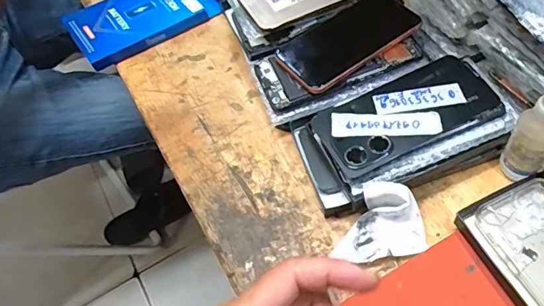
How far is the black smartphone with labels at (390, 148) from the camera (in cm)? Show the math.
Endpoints: (328, 156), (484, 79)
Actual span ~ 15.8 cm
Span in pixels = sqrt((484 - 328)**2 + (156 - 79)**2) = 174 px
Focal length ~ 470 px
Depth = focal length * actual span / span in pixels = 470 * 15.8 / 174 = 42.7 cm
